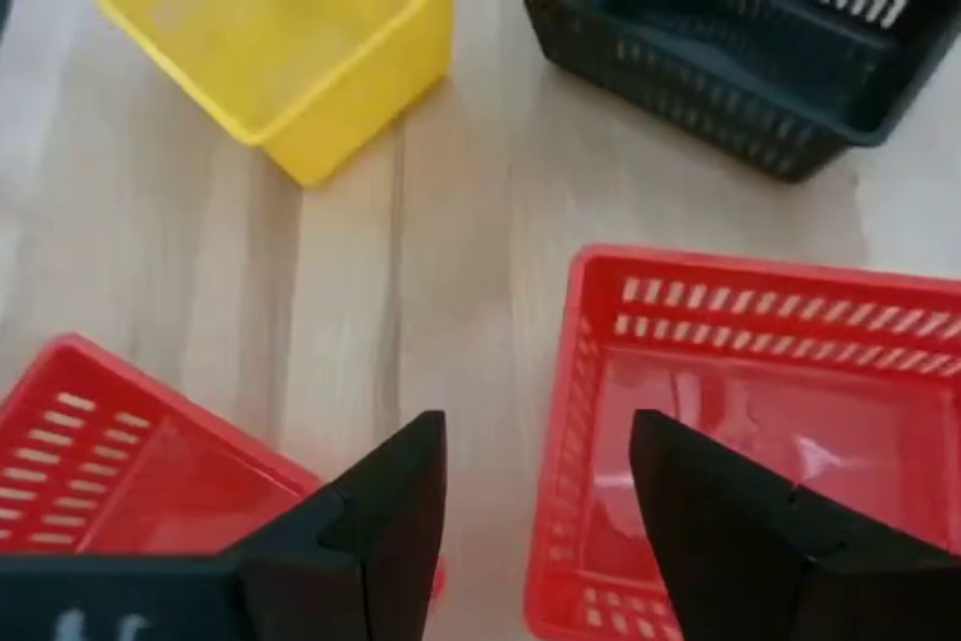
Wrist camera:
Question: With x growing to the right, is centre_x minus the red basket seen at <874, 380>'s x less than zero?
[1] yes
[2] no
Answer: [1] yes

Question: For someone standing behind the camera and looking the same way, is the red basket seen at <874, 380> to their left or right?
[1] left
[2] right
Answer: [2] right

